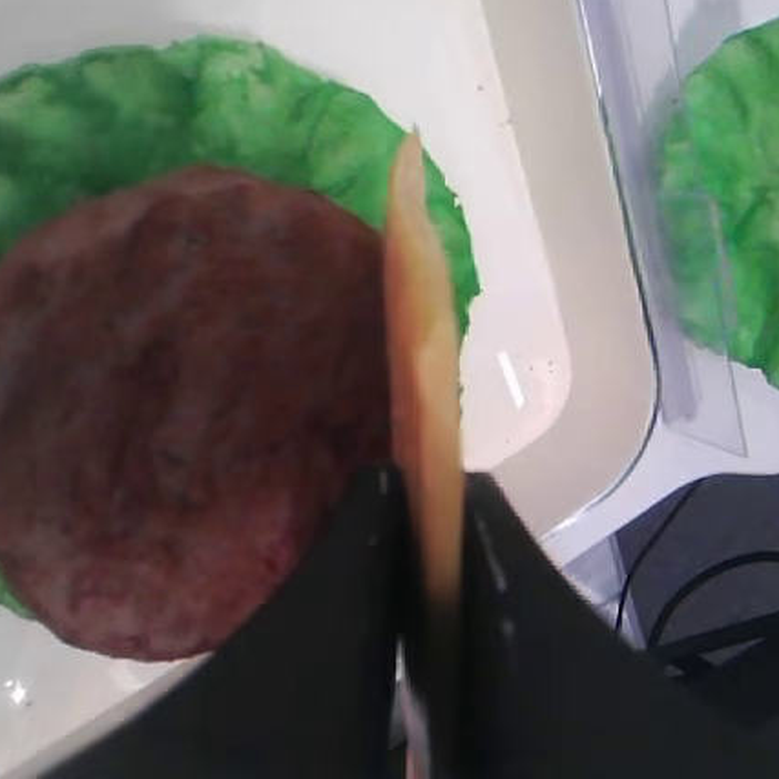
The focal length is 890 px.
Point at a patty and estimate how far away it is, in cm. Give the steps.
Pixel: (166, 400)
Endpoints: (6, 580), (329, 200)
Apparent span = sqrt((329 - 6)**2 + (580 - 200)**2) = 499 px
Actual span ~ 8.3 cm
Depth = focal length * actual span / apparent span = 890 * 8.3 / 499 = 14.8 cm
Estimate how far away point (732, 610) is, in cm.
64.6
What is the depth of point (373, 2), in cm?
19.5
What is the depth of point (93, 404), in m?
0.141
